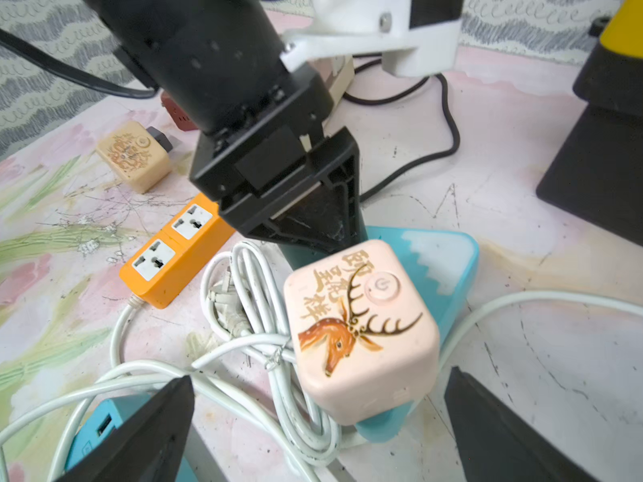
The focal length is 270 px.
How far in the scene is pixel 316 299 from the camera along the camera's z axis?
11.8 cm

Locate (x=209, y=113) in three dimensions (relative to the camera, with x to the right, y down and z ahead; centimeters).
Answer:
(-4.9, -5.2, 11.6)

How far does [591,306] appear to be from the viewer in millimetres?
212

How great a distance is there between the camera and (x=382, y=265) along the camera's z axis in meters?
0.119

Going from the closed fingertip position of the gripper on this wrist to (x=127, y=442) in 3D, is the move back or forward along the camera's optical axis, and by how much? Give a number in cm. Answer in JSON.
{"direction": "back", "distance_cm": 3.2}

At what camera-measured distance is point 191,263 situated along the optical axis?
27.1 centimetres

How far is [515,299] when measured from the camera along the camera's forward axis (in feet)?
0.714

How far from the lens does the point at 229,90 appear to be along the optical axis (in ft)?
0.365

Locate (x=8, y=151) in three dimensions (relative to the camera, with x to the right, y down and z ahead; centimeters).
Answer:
(-60.8, -16.2, 50.6)

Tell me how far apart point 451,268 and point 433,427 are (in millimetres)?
103

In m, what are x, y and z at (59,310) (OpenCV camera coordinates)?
(-0.281, 0.069, 0.284)

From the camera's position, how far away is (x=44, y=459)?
0.212 m

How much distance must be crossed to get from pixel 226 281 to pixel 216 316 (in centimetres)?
2.8

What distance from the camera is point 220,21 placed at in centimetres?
10.0

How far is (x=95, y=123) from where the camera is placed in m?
0.488

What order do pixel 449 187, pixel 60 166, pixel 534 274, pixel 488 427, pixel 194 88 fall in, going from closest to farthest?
pixel 488 427
pixel 194 88
pixel 534 274
pixel 449 187
pixel 60 166

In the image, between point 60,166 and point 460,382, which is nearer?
point 460,382

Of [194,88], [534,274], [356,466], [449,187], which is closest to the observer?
[194,88]

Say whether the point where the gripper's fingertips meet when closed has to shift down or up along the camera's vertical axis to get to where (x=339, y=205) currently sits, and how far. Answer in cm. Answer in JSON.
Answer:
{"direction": "up", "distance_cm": 6.8}

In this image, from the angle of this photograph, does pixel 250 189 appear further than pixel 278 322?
No

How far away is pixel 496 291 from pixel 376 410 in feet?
0.541

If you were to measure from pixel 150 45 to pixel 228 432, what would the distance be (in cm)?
22.8

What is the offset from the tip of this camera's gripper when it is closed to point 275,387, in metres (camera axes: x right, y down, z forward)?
(-0.032, 0.048, 0.099)

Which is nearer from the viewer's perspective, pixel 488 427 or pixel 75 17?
pixel 488 427

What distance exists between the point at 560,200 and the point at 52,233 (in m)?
0.582

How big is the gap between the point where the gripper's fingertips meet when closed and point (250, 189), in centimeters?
7.9

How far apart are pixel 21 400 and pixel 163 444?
0.933 feet
